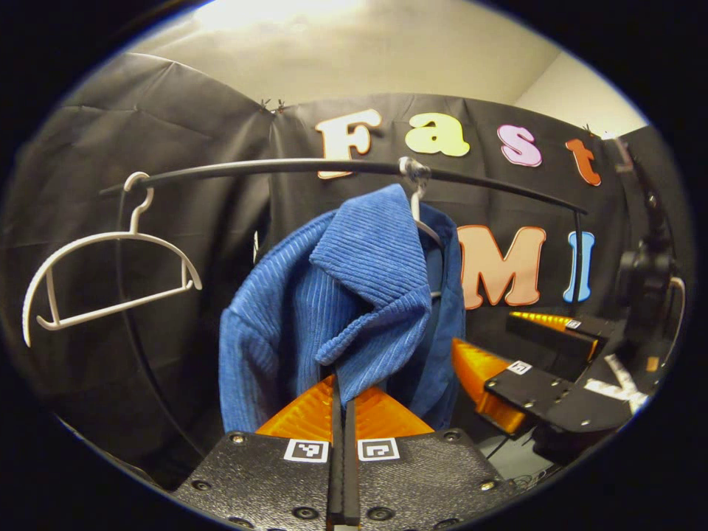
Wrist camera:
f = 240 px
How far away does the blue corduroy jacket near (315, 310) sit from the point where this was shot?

Depth: 5.3 in.

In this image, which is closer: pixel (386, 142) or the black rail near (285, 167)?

The black rail near (285, 167) is nearer the lens.

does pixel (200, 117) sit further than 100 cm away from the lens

no

